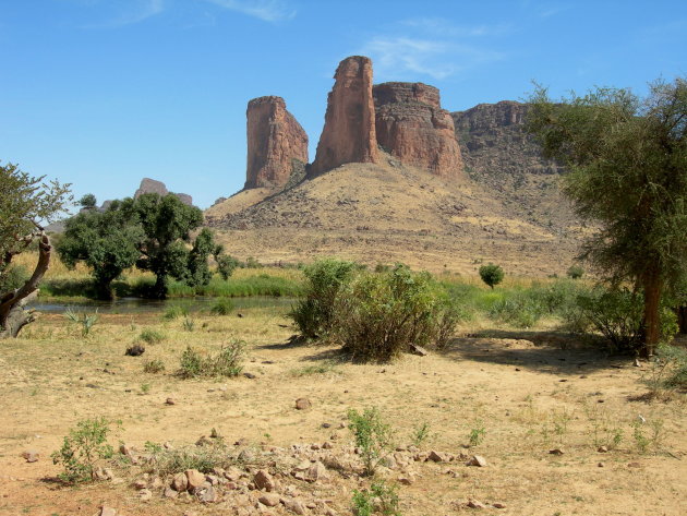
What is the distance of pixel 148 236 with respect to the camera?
1303 inches

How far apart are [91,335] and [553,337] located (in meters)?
11.1

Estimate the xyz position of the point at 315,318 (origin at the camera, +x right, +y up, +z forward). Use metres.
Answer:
(-0.62, -1.33, 13.25)

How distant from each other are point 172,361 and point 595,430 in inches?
290

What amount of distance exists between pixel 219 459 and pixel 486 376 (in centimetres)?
601

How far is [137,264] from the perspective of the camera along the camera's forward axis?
32656mm

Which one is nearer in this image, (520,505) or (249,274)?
(520,505)

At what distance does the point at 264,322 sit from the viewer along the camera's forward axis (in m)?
18.5

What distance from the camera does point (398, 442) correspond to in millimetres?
6266

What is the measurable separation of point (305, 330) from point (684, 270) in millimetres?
7647

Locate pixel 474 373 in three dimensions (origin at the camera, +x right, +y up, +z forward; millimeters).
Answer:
(2248, -1978, 10195)

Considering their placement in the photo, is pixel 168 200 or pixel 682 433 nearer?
pixel 682 433

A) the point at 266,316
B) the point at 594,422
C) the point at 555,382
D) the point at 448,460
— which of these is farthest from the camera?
the point at 266,316

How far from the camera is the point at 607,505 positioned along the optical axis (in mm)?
4551

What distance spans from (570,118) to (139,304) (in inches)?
855

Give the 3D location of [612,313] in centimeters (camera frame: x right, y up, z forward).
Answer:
(542, -112, 1202)

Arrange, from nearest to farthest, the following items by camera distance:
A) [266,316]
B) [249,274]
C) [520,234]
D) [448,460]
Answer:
[448,460], [266,316], [249,274], [520,234]

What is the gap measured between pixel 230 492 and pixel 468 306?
638 inches

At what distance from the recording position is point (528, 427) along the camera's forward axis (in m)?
6.96

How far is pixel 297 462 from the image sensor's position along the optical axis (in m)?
5.21

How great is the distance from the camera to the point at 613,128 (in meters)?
11.4

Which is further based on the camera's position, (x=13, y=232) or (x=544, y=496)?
(x=13, y=232)

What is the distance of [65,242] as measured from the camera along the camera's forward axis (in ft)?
102
